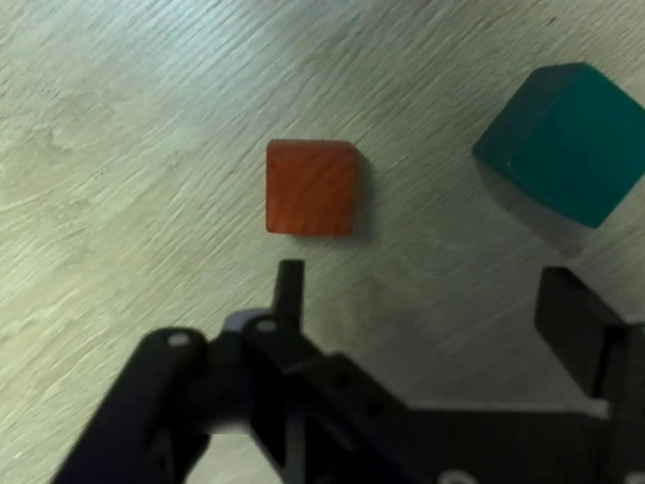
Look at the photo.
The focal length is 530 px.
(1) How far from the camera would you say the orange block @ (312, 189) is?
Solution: ~23 centimeters.
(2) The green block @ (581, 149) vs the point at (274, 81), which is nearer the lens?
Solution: The green block @ (581, 149).
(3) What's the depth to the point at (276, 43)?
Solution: ~25 centimeters.
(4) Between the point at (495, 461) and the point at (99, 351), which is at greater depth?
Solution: The point at (99, 351).
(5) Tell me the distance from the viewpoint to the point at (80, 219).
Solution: ~26 centimeters.
